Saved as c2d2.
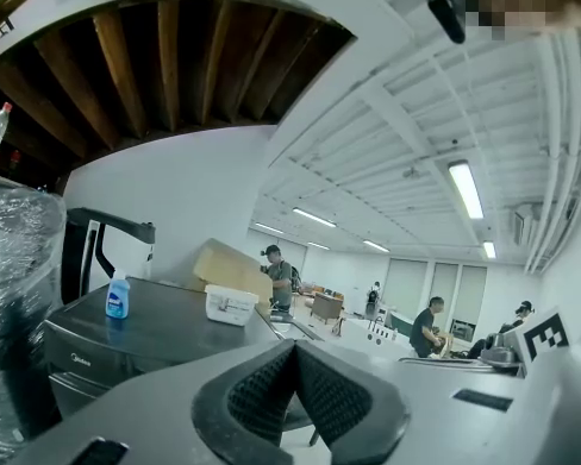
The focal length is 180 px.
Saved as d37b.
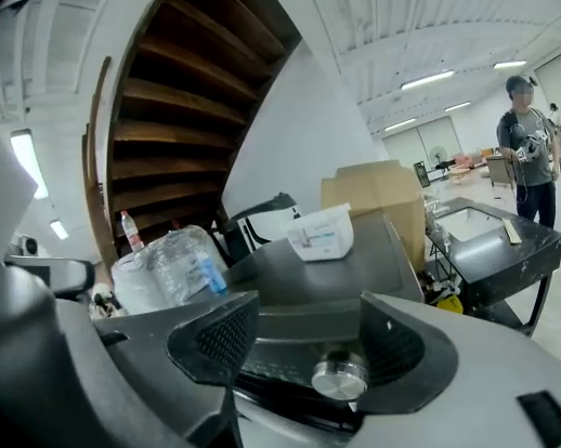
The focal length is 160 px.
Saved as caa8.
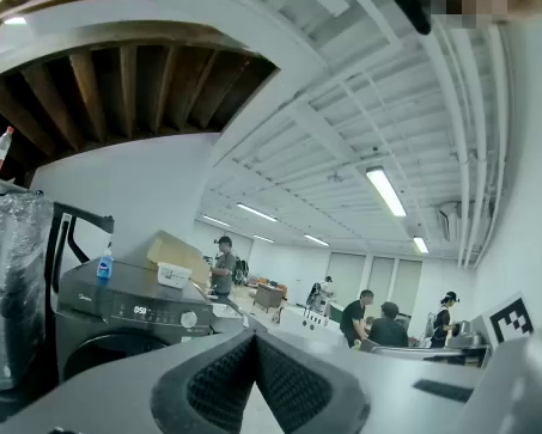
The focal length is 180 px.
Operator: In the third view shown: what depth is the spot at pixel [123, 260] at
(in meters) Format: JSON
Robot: {"value_m": 1.45}
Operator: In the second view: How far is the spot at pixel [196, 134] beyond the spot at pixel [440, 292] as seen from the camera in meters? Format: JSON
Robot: {"value_m": 0.53}
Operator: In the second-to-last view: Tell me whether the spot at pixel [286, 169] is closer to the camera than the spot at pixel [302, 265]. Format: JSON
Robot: {"value": false}
